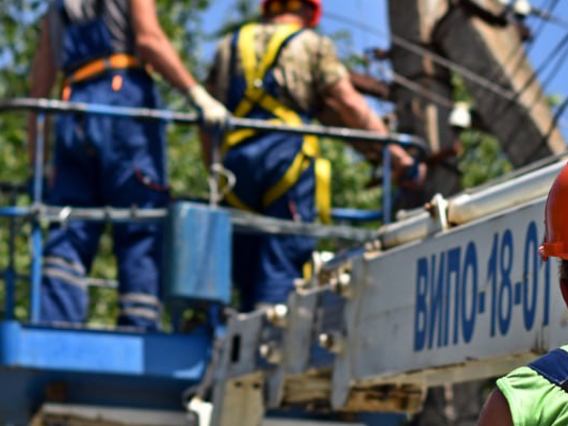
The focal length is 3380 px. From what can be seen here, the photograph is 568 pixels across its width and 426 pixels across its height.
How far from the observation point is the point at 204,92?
47.5 ft

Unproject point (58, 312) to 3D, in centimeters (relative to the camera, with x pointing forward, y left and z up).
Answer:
(1485, 99, -44)

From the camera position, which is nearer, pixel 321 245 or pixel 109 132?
pixel 109 132

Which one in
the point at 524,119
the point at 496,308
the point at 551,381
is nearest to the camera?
the point at 551,381

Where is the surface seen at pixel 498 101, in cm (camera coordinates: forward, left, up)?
(2020, -128, 67)

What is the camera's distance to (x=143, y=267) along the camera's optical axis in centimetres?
1517

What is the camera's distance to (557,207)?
488 cm

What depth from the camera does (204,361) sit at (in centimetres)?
1447

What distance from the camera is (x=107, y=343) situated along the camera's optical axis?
14196 millimetres

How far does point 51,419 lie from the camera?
14.4m

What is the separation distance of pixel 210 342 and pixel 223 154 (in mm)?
1263

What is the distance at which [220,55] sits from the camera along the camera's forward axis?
1583 centimetres

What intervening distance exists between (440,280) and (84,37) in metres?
5.28

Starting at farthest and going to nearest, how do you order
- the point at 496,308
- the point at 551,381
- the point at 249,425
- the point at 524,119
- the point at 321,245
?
the point at 321,245, the point at 524,119, the point at 249,425, the point at 496,308, the point at 551,381

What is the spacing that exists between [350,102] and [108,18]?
1198 mm

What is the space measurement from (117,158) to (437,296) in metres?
4.83

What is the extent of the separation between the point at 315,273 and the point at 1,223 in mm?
12775

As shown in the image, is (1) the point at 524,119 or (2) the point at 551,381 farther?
(1) the point at 524,119

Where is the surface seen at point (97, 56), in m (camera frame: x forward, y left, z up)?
(15.27, 0.84, 0.71)

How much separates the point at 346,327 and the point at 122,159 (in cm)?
380

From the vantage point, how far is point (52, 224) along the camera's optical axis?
15.1m

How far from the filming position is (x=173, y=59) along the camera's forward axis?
1479cm
